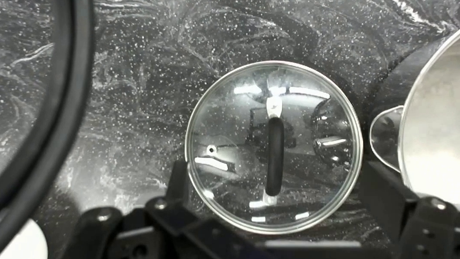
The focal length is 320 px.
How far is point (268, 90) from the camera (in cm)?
30.9
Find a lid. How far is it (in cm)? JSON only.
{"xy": [274, 148], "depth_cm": 24.7}
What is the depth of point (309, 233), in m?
0.32
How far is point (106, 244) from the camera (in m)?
0.09
